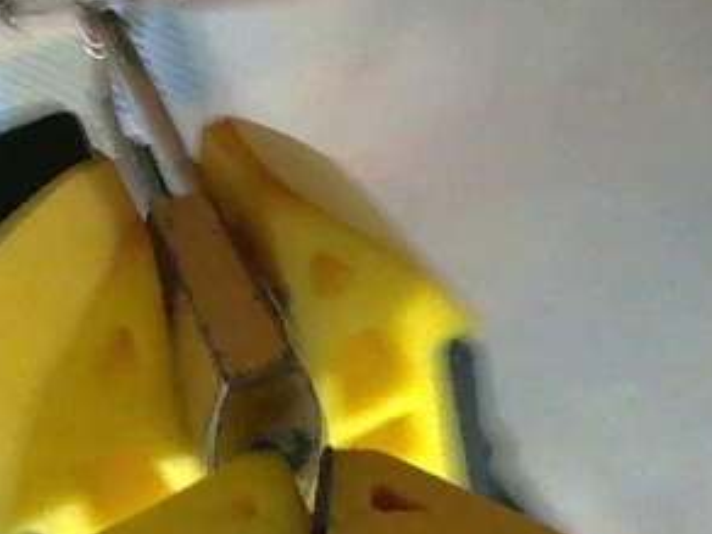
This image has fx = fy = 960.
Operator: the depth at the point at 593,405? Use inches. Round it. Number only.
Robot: 11
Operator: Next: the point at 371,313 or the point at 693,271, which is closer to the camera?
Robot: point at 371,313
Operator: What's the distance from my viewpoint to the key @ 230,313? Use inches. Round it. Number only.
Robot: 4
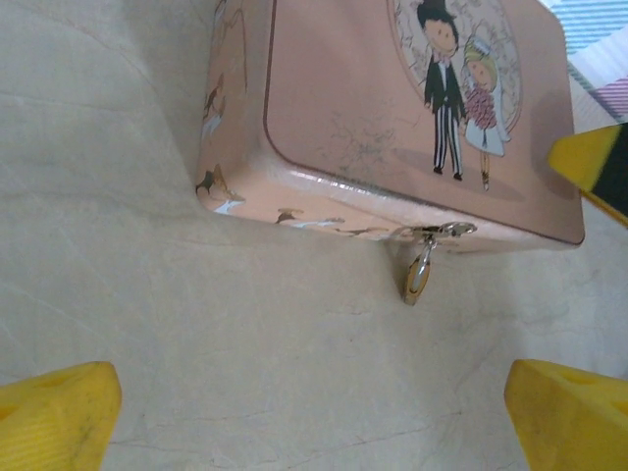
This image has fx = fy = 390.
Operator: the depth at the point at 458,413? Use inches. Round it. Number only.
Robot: 12
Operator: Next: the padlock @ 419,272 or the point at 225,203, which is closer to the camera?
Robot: point at 225,203
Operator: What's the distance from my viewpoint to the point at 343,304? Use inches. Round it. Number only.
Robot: 10
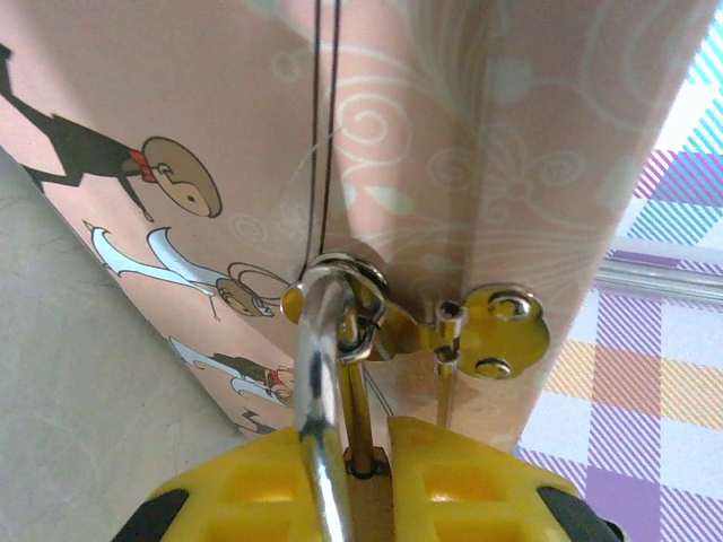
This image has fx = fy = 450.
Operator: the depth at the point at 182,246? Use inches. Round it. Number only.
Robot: 3
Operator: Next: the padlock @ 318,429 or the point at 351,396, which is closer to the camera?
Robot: padlock @ 318,429
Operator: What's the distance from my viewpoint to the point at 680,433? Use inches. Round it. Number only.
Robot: 24
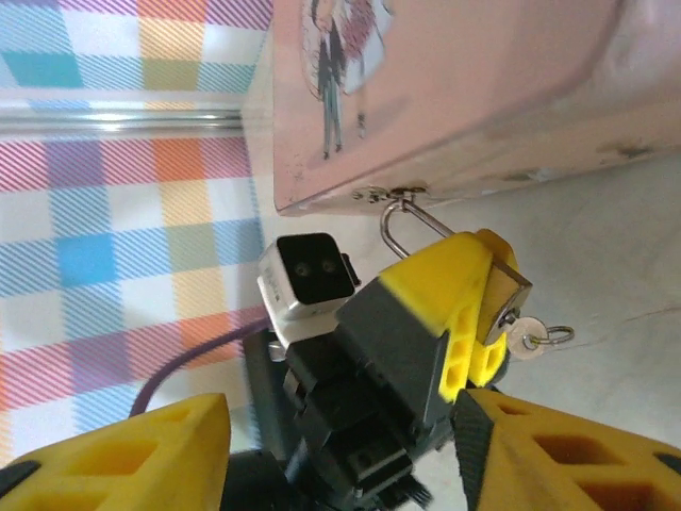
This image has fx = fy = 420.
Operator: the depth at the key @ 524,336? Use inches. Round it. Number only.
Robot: 6
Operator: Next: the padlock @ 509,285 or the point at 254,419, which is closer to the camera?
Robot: padlock @ 509,285
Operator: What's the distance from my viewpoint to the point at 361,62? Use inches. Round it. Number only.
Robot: 7
